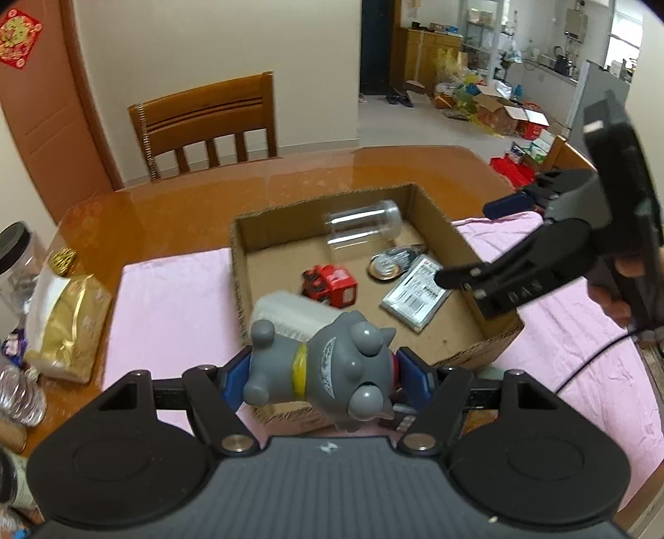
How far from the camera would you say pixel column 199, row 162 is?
about 183.6 cm
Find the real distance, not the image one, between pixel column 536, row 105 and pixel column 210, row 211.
about 449.4 cm
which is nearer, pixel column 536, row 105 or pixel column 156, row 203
pixel column 156, row 203
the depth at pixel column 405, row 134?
about 238.1 cm
